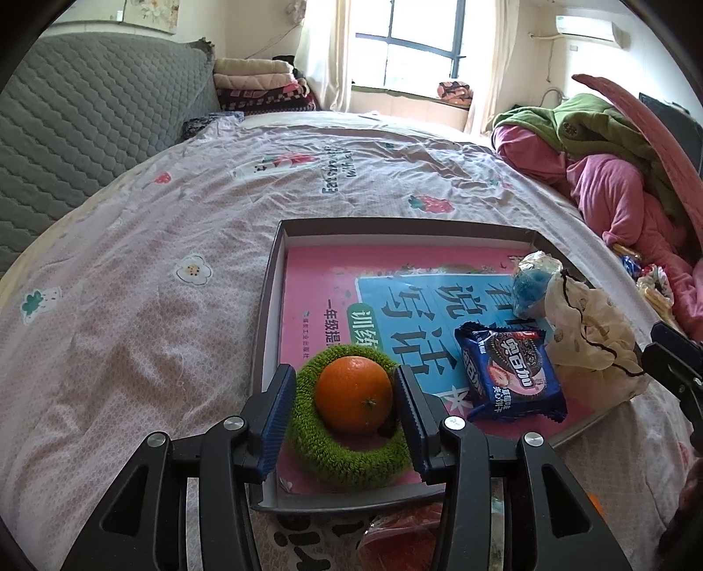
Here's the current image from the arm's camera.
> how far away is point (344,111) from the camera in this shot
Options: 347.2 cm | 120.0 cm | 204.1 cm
204.1 cm
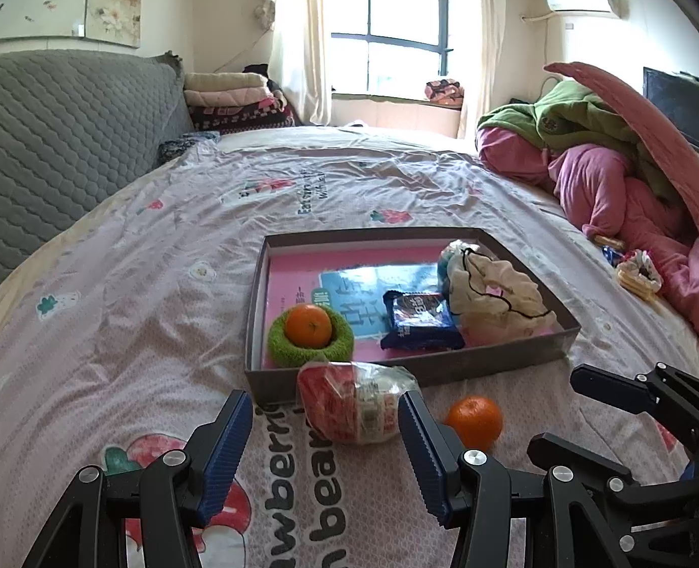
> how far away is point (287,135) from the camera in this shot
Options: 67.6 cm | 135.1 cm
135.1 cm
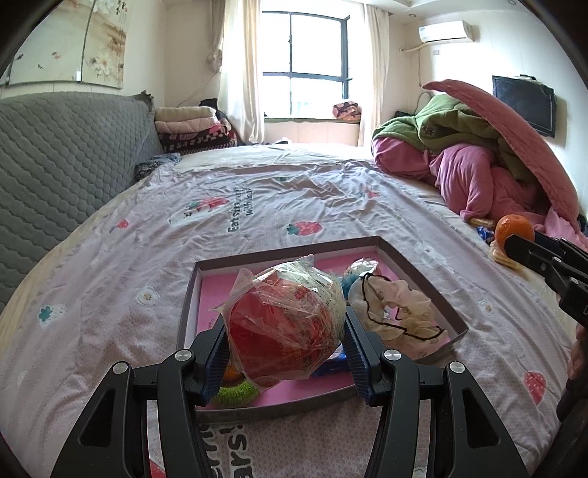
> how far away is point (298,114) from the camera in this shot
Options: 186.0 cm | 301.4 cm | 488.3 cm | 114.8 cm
301.4 cm
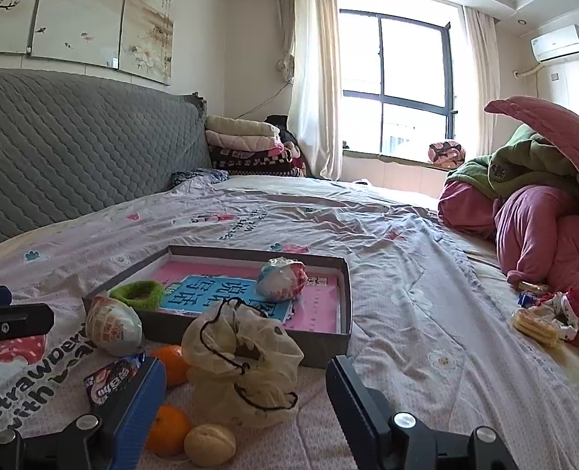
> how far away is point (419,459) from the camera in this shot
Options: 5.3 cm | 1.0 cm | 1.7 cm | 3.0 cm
5.3 cm
